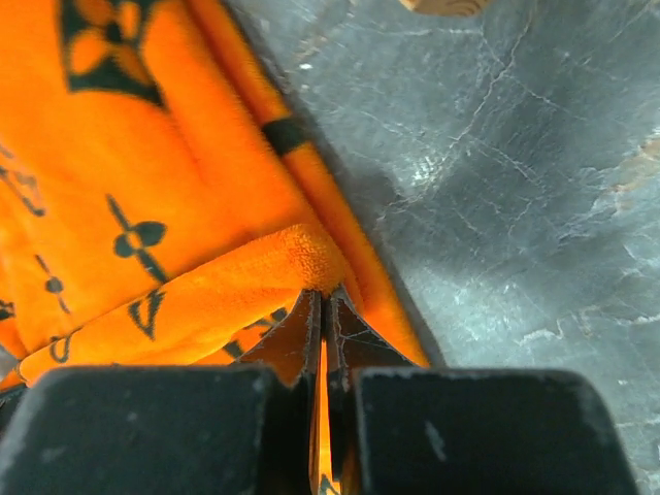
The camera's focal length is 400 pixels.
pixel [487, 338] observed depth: 15 cm.
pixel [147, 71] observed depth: 16 cm.
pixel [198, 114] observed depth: 15 cm.
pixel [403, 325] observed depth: 16 cm.
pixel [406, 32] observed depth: 12 cm.
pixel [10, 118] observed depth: 19 cm.
